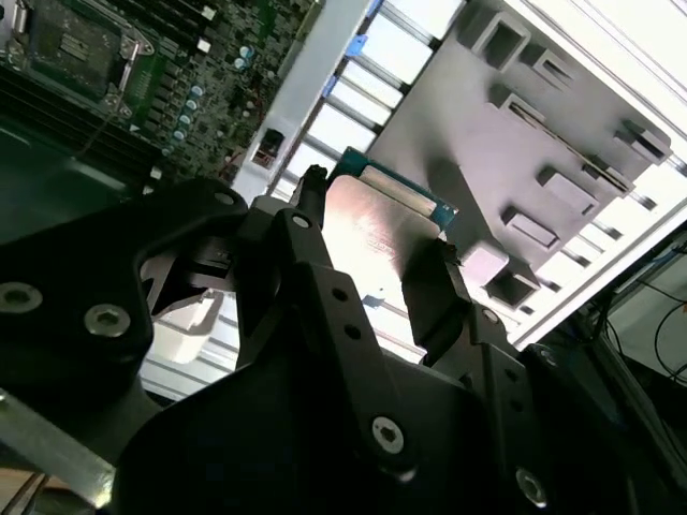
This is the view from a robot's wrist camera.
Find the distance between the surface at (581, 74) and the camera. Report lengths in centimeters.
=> 33.2 centimeters
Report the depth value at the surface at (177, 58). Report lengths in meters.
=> 0.320 meters
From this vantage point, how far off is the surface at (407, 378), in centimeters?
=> 8.4 centimeters
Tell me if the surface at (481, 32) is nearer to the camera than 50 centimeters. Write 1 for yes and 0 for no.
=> 1
